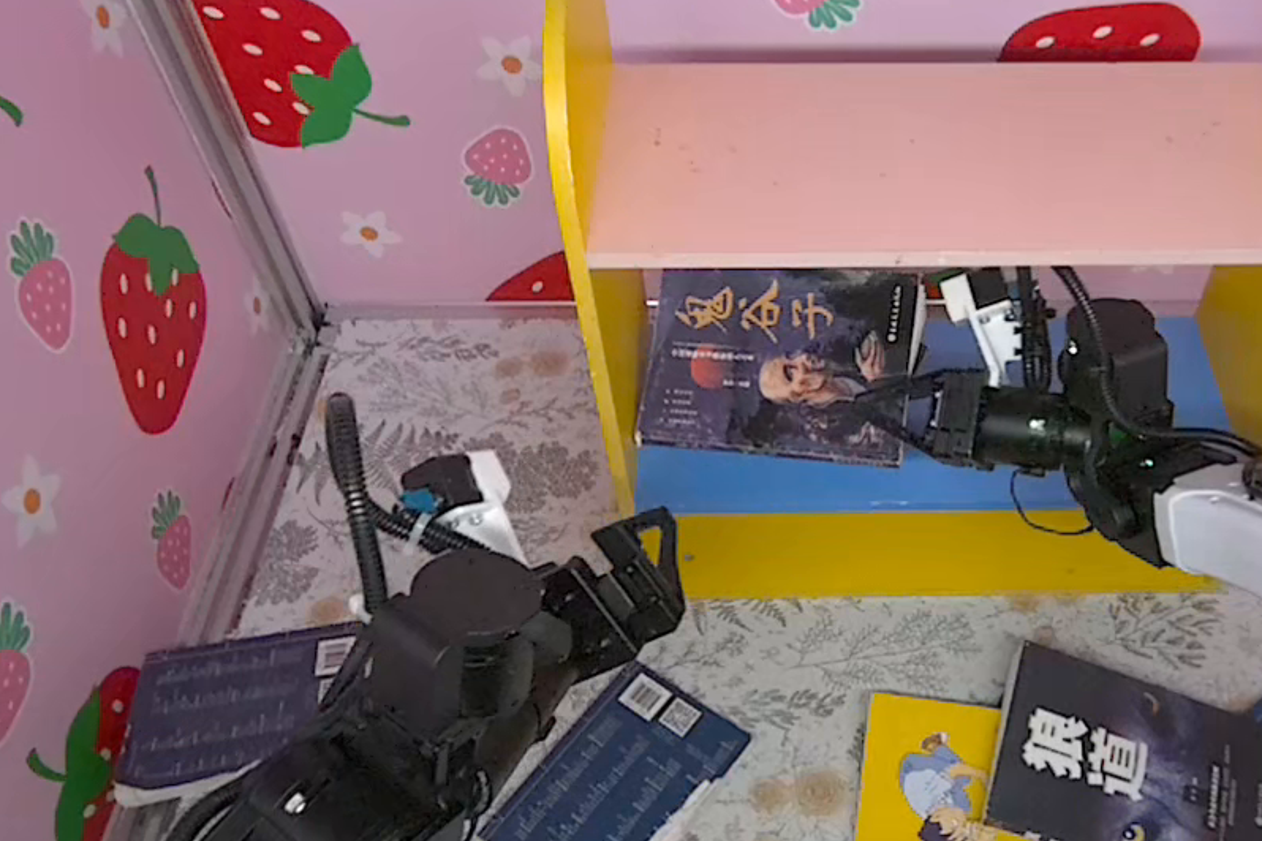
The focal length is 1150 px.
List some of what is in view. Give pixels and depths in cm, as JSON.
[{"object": "navy blue book", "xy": [644, 753], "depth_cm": 91.9}]
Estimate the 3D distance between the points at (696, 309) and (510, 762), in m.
0.45
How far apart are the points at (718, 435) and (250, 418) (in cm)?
59.4
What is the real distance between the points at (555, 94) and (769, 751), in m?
0.55
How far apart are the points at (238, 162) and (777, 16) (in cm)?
53.3
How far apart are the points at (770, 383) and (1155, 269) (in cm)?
56.0
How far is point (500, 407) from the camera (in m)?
1.16
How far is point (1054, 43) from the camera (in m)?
1.04
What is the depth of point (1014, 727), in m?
0.89
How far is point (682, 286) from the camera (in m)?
0.92
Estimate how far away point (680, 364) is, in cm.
91.5
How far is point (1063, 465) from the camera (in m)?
0.81
